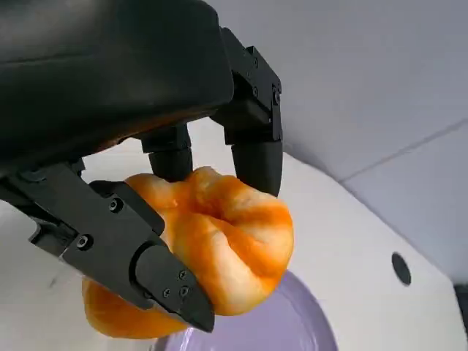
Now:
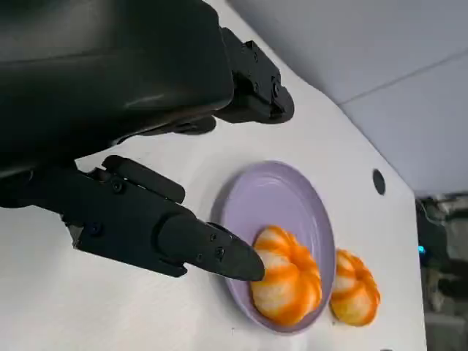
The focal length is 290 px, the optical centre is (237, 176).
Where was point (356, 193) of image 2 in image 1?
[371, 285]
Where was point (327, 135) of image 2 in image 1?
[326, 217]
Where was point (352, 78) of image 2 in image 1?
[349, 153]
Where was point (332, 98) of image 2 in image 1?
[331, 174]
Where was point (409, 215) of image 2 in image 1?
[448, 307]
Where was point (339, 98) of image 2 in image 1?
[339, 174]
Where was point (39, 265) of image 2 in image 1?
out of view
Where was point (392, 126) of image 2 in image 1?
[405, 200]
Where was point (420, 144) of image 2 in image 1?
[442, 219]
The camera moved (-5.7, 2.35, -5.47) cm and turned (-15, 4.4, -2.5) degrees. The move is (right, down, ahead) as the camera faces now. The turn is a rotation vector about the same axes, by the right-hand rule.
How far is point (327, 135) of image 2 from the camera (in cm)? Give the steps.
In image 1: (326, 217)
Lens distortion: small
With the camera's turn undone = (326, 217) rotated by (15, -4.4, 2.5) degrees = (302, 144)
Disparity in x = 302 − 327 = -25 px
Pixels from centre = 302 − 237 = 65 px
Depth = (focal length × move right − pixels from centre × move ahead) / disparity = (290 × (-5.7) − 65 × (-5.47)) / (-25) = (-1653 − (-355.55)) / (-25) = -1297.45 / (-25) = 51.9 cm
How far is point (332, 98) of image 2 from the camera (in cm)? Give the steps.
In image 1: (331, 174)
Lens distortion: small
With the camera's turn undone = (331, 174) rotated by (15, -4.4, 2.5) degrees = (311, 101)
Disparity in x = 311 − 332 = -21 px
Pixels from centre = 311 − 237 = 74 px
Depth = (focal length × move right − pixels from centre × move ahead) / disparity = (290 × (-5.7) − 74 × (-5.47)) / (-21) = (-1653 − (-404.78)) / (-21) = -1248.22 / (-21) = 59.4 cm
